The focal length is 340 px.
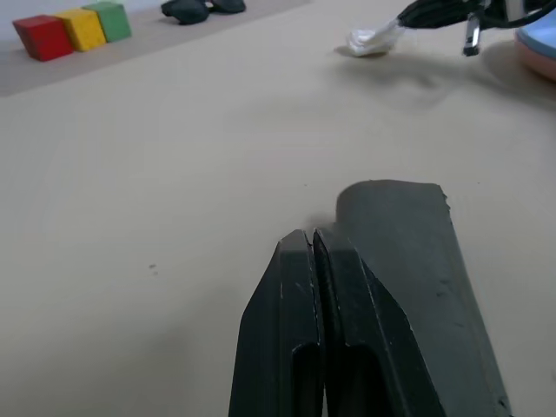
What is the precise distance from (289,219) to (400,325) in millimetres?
141

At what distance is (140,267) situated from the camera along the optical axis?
17.7 centimetres

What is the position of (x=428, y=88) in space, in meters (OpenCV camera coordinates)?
(0.142, -0.116, 0.325)

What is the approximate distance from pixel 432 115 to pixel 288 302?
0.905ft

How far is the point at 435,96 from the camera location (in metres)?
0.31

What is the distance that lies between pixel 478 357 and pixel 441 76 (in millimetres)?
312

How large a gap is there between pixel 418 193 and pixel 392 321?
0.400 feet

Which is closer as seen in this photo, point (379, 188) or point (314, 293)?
point (314, 293)

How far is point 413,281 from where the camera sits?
0.13 m

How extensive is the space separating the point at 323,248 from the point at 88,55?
503 millimetres

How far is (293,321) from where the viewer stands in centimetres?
6.1

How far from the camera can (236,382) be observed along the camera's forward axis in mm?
55

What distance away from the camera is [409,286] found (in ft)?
0.42

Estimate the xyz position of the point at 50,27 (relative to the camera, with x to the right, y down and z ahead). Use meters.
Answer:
(-0.284, -0.226, 0.420)

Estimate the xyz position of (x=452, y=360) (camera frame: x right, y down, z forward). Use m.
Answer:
(0.055, 0.048, 0.108)

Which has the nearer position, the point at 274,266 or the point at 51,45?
the point at 274,266

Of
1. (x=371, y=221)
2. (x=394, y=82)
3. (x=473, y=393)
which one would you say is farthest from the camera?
(x=394, y=82)

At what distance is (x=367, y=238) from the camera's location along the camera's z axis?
0.489 ft

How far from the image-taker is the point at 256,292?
0.232 feet

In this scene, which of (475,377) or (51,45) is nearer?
(475,377)

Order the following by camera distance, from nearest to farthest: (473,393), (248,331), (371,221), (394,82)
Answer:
1. (248,331)
2. (473,393)
3. (371,221)
4. (394,82)

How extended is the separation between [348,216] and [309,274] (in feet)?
0.31

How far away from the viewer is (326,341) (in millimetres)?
63
